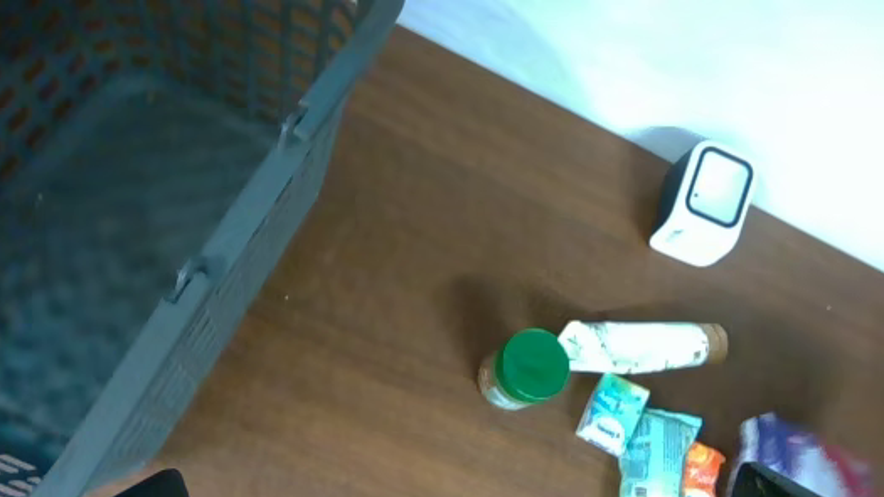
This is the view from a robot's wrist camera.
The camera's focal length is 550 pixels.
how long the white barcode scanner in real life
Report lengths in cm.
14.4
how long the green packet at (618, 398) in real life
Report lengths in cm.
7.8
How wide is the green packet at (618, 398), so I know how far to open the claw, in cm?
5.5
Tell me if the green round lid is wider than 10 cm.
no
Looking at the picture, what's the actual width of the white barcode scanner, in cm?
9.6
